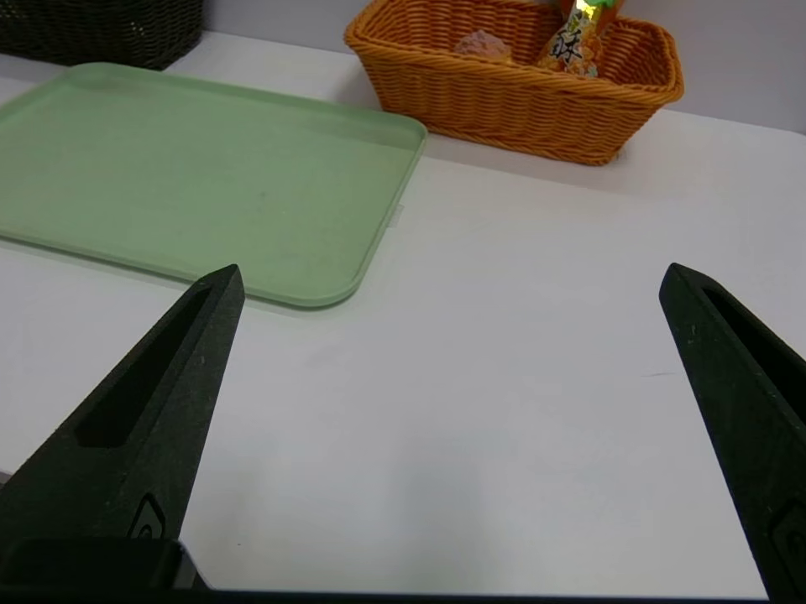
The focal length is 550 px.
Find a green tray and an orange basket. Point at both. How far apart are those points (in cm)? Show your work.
Green tray: pixel (138, 176), depth ~ 44.6 cm
Orange basket: pixel (517, 93), depth ~ 46.4 cm
Offset across the image ~ 32.4 cm
Depth offset = 46.4 - 44.6 = 1.8 cm
Total distance = sqrt(offset across the image**2 + depth offset**2) = sqrt(32.4**2 + 1.8**2) = 32.4 cm
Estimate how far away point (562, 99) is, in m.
0.45
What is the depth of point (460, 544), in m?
0.26
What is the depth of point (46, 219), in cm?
40.0
